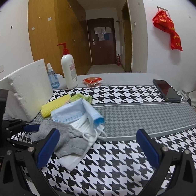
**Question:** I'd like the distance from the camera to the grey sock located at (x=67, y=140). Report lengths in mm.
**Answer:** 160

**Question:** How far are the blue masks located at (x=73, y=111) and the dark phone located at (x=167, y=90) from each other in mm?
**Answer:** 338

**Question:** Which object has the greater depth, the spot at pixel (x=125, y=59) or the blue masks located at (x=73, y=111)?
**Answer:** spot at pixel (x=125, y=59)

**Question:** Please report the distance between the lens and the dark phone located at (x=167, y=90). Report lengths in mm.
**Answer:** 282

